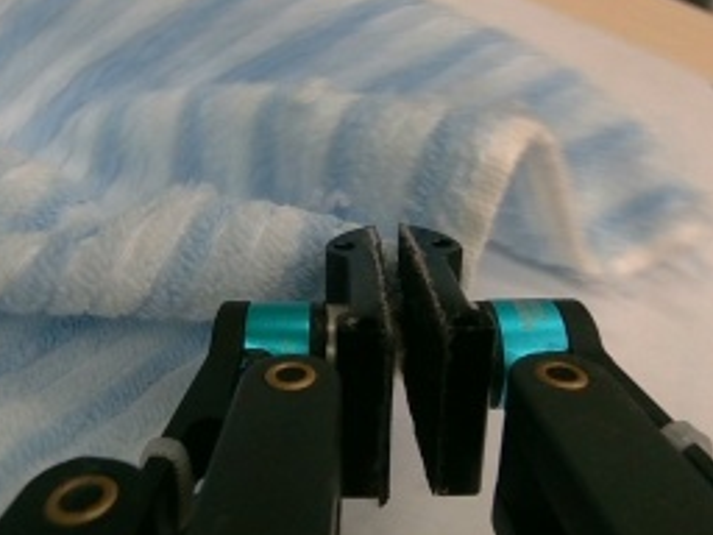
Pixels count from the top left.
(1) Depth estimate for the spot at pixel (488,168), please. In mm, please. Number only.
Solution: 111
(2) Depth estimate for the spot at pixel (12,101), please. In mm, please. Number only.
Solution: 136
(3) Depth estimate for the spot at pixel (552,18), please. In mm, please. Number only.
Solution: 200
